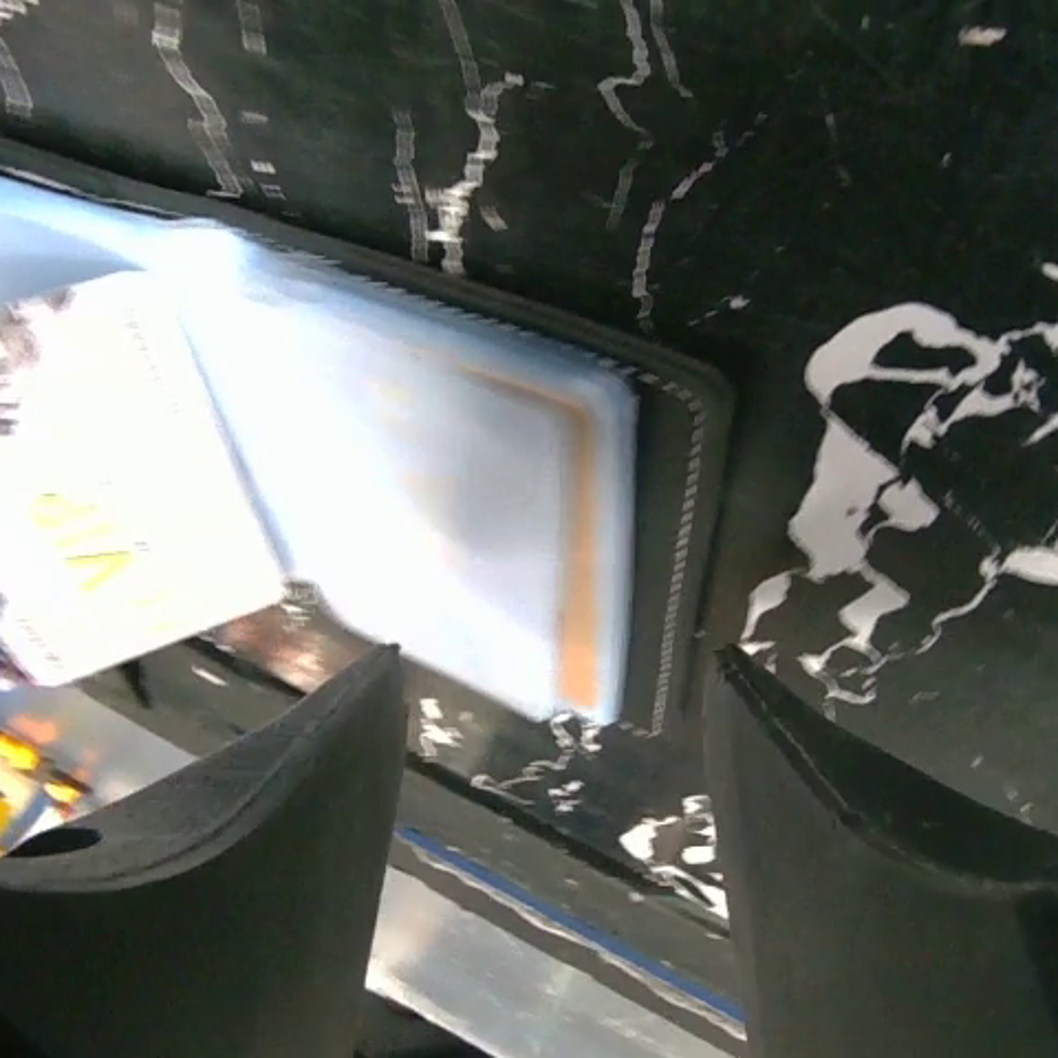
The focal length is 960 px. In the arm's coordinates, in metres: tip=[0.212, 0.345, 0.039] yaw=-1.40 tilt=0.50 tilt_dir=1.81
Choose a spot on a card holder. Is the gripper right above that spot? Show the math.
Card holder: at (481, 441)
Spot straight below the gripper: (593, 593)
Error right in the picture ≈ -0.019 m
Error up in the picture ≈ 0.028 m
Picture right, in the arm's axes = (cos(yaw), sin(yaw)) = (cos(-1.40), sin(-1.40)) = (0.170, -0.985)
Picture up, in the arm's axes = (-sin(yaw), cos(yaw)) = (0.985, 0.170)
Move = error right × picture right + error up × picture up = -0.019 × (0.170, -0.985) + 0.028 × (0.985, 0.170) = (0.024, 0.023) m
Target = tip + move = (0.212, 0.345) + (0.024, 0.023) = (0.236, 0.368) m
Distance to move = √(0.024² + 0.023²) = 0.033 m
Lined up (within 0.02 m)? 0.033 ≥ 0.02, so no
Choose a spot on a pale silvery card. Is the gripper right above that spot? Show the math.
Pale silvery card: at (14, 419)
Spot straight below the gripper: (593, 593)
Error right in the picture ≈ -0.092 m
Error up in the picture ≈ 0.019 m
Picture right, in the arm's axes = (cos(yaw), sin(yaw)) = (cos(-1.40), sin(-1.40)) = (0.170, -0.985)
Picture up, in the arm's axes = (-sin(yaw), cos(yaw)) = (0.985, 0.170)
Move = error right × picture right + error up × picture up = -0.092 × (0.170, -0.985) + 0.019 × (0.985, 0.170) = (0.003, 0.094) m
Target = tip + move = (0.212, 0.345) + (0.003, 0.094) = (0.215, 0.439) m
Distance to move = √(0.003² + 0.094²) = 0.094 m
Lined up (within 0.02 m)? 0.094 ≥ 0.02, so no
